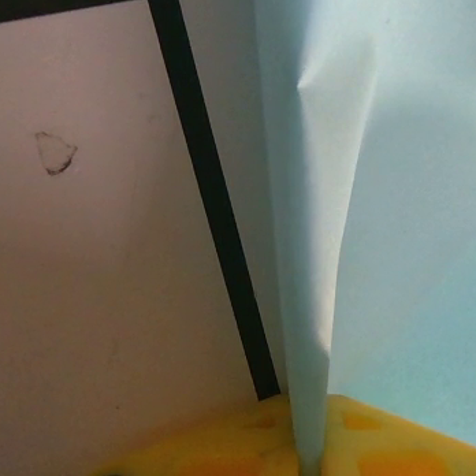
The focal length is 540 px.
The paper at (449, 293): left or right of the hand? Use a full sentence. The paper at (449, 293) lies to the gripper's right.
